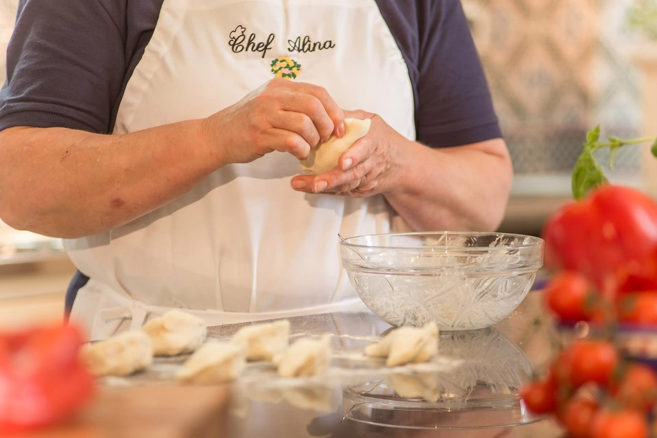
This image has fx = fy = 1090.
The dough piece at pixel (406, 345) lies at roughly 97.7 cm from the camera.
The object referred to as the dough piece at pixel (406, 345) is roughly 6.7 cm long.
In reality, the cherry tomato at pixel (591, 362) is 3.1 cm wide.
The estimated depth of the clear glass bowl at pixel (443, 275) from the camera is 110.7 cm.
